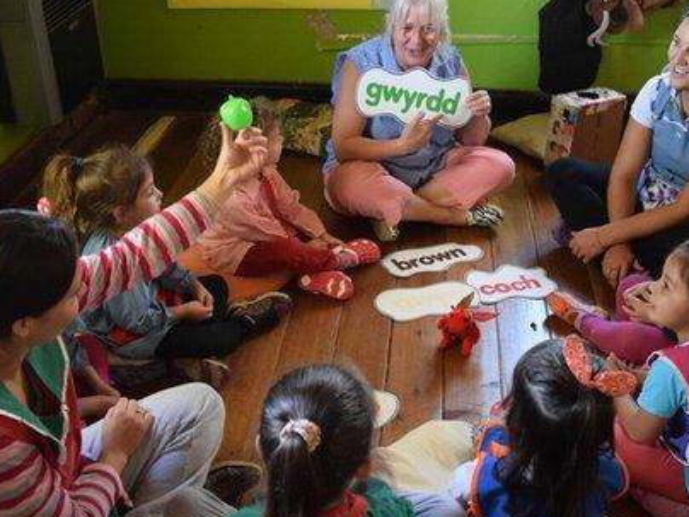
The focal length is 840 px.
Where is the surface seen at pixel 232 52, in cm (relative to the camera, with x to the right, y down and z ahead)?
(-43, -80, 325)

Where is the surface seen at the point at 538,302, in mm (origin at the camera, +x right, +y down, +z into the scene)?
(510, 117, 2215)

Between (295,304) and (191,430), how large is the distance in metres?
0.74

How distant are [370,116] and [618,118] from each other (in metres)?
0.90

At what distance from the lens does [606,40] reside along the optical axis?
302 centimetres

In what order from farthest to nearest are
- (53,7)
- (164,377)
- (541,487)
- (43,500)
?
1. (53,7)
2. (164,377)
3. (541,487)
4. (43,500)

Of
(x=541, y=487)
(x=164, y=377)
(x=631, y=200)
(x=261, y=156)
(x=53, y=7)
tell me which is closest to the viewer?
(x=541, y=487)

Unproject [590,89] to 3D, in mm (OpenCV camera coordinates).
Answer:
(852, -584, 2919)

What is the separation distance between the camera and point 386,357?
6.61 ft

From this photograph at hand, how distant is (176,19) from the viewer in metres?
3.20

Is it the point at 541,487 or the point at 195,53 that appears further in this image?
the point at 195,53

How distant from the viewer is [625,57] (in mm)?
3073

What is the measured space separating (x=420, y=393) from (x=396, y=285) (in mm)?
457

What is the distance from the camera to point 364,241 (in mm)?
2410

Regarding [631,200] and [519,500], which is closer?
[519,500]

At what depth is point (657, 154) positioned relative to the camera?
226cm

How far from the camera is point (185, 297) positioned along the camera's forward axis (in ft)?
6.55

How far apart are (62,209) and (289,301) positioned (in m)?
0.68

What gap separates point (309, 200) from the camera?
2.74 m

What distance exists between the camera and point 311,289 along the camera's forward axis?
2.23 metres

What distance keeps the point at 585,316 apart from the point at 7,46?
75.7 inches

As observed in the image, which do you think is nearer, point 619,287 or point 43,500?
point 43,500

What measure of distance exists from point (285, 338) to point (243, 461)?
44 centimetres
